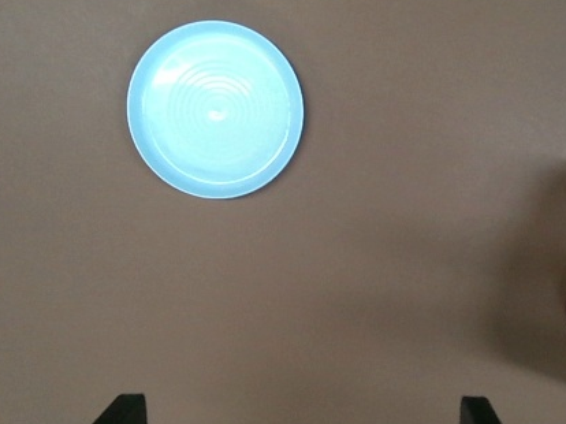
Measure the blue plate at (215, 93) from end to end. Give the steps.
Actual size ~ 18.5 cm
Endpoints: (215, 21), (215, 197)
Size in pixels = 197 - 21 = 176 px
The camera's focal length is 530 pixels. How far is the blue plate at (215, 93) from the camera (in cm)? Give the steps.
Distance = focal length * actual size / size in pixels = 530 * 18.5 / 176 = 55.7 cm
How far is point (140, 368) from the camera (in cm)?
61.7
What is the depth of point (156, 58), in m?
0.551
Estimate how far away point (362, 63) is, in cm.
57.9
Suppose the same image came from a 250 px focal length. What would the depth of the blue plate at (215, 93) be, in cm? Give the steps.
Distance = focal length * actual size / size in pixels = 250 * 18.5 / 176 = 26.3 cm
